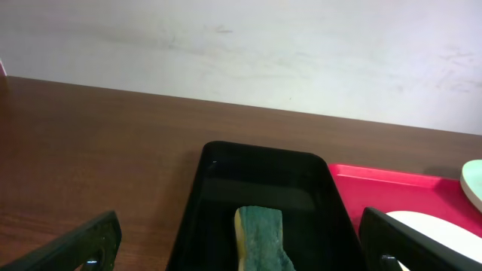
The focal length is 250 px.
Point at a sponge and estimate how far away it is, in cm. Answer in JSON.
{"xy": [258, 220], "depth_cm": 27.1}
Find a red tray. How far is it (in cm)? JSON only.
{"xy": [387, 190], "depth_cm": 39.8}
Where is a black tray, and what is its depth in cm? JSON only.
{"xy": [248, 175], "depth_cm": 38.1}
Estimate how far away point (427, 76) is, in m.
0.59
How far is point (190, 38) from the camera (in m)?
0.55
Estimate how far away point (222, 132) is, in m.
0.50
